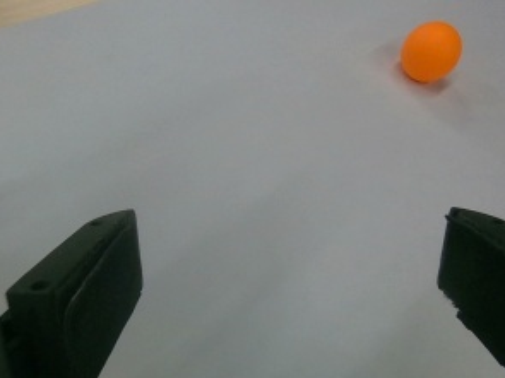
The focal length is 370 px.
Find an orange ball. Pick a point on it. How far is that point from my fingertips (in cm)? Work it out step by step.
Where the fingertips would meet: at (285, 230), depth ≈ 11.4 cm
Orange ball: at (430, 52), depth ≈ 25.1 cm
Forward = object depth - fingertip depth = 25.1 - 11.4 = 13.7 cm
Right of the fingertips ≈ 11.0 cm
Down from the fingertips ≈ -11.2 cm
Straight-line distance = √(forward² + right² + down²) = √(13.7² + 11.0² + (-11.2)²) = 20.8 cm
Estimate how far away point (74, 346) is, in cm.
6.7
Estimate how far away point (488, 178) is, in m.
0.235
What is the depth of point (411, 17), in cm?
32.0
